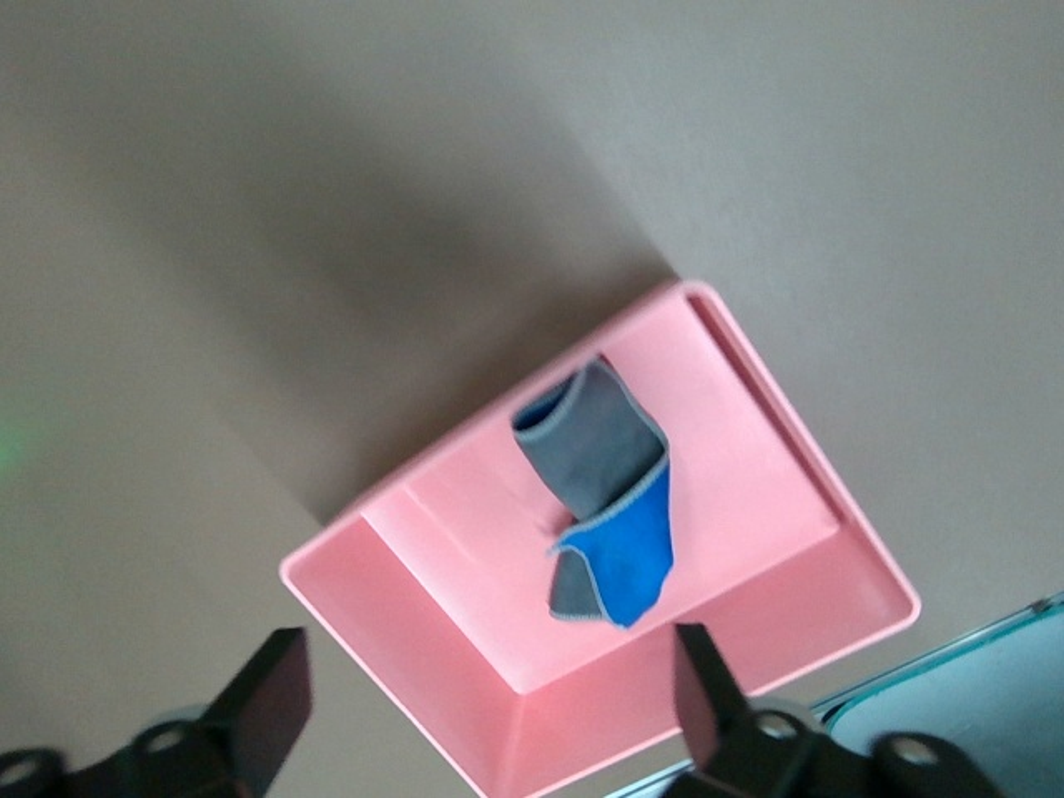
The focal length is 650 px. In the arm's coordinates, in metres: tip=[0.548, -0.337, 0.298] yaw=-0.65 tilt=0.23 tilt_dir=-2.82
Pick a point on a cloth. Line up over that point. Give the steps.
Cloth: pixel (607, 497)
Spot straight below the gripper: (564, 385)
Gap right in the image: about 0.026 m
Gap up in the image: about -0.087 m
Image right, in the arm's axes = (cos(yaw), sin(yaw)) = (cos(-0.65), sin(-0.65)) = (0.796, -0.605)
Image up, in the arm's axes = (-sin(yaw), cos(yaw)) = (0.605, 0.796)
Move = gap right * image right + gap up * image up = 0.026 * (0.796, -0.605) + (-0.087) * (0.605, 0.796) = (-0.032, -0.085) m
New position = tip + move = (0.548, -0.337) + (-0.032, -0.085) = (0.516, -0.422) m
Length of the move = sqrt((-0.032)^2 + (-0.085)^2) = 0.091 m
Lined up before moving (within 0.02 m)? 0.091 >= 0.02, so no
